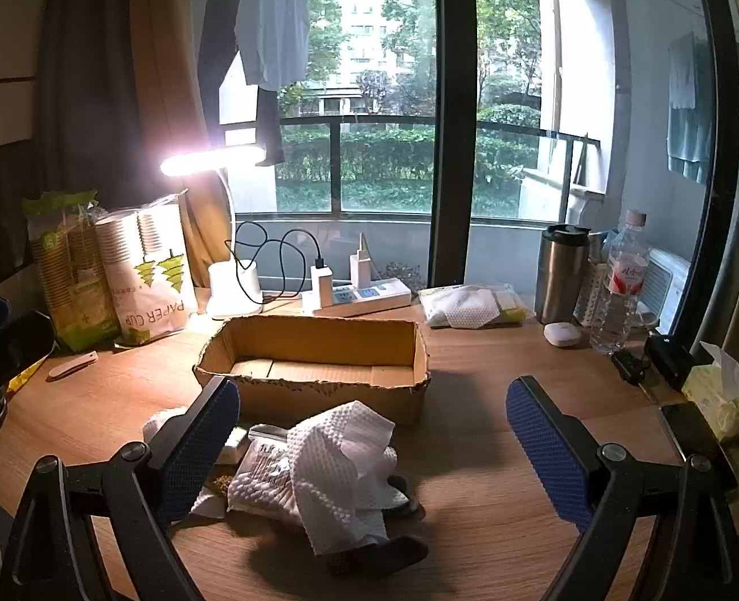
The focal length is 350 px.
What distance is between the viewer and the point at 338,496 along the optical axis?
9.37 inches

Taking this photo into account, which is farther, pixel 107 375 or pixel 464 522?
pixel 107 375

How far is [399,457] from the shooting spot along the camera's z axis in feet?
1.118

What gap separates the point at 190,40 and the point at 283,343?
0.545m

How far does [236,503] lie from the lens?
24.4 cm

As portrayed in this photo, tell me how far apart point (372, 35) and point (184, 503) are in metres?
0.782

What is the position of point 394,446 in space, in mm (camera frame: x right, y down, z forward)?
(27, 158, 354)

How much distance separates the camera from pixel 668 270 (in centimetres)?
155.0

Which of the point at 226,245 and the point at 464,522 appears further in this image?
the point at 226,245

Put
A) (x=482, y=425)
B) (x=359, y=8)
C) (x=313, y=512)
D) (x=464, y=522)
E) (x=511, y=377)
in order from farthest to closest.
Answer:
(x=359, y=8), (x=511, y=377), (x=482, y=425), (x=464, y=522), (x=313, y=512)

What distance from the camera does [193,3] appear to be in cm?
40.2

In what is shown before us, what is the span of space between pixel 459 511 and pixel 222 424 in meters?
0.270

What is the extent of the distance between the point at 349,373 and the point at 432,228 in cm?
40.9

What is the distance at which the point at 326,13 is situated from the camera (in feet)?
1.803

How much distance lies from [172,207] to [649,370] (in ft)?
2.581

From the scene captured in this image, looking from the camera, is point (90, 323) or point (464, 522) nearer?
point (464, 522)

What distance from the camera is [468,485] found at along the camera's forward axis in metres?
0.302

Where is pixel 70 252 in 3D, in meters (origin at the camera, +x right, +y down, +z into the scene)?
(-0.468, -0.066, 0.395)

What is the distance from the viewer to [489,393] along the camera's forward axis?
42.2 centimetres

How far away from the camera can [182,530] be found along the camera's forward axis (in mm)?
238

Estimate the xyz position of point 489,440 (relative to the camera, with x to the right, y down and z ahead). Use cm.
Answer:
(13.3, 15.8, 35.3)

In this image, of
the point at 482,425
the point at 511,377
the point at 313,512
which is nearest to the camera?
the point at 313,512

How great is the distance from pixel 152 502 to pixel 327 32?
2.596 feet
